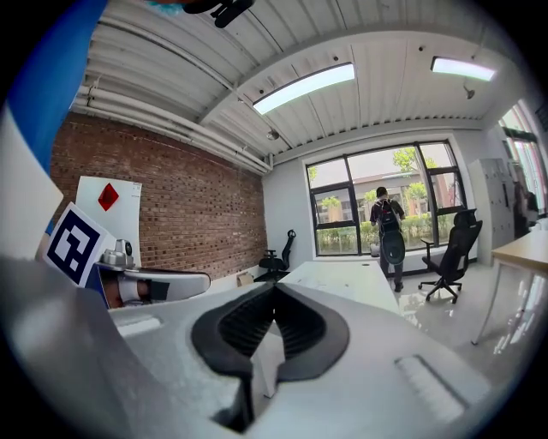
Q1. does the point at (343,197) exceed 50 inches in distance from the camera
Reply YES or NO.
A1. YES

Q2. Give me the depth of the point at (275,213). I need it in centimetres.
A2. 314.0 centimetres

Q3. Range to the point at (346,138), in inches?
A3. 86.0 inches

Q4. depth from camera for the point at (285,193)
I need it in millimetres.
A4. 3032 millimetres

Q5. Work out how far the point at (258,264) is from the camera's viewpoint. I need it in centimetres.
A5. 282.8 centimetres

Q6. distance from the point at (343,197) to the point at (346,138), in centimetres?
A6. 125.2 centimetres

